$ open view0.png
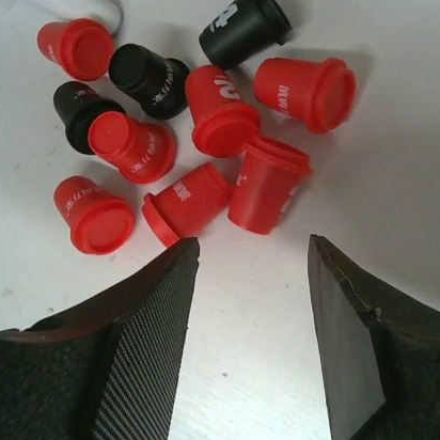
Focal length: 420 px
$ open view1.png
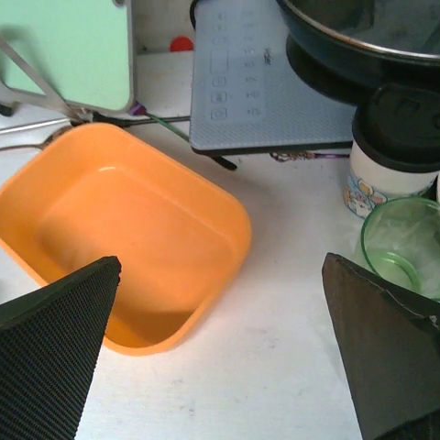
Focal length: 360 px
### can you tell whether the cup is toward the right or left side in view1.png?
right

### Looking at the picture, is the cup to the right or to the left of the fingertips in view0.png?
left

